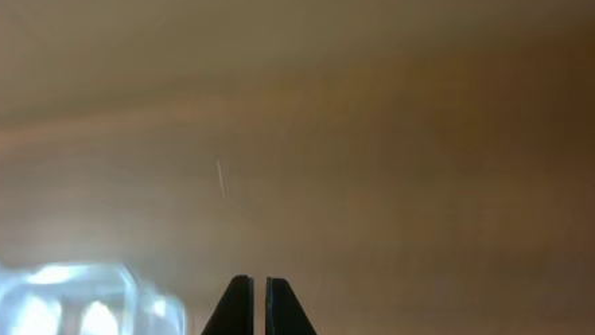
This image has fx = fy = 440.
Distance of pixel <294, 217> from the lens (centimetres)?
40.7
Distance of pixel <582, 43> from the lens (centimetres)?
41.7
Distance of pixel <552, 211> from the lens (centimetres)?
36.3
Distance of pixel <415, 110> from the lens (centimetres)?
42.6
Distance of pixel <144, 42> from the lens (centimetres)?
41.5
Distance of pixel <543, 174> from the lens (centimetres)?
37.6
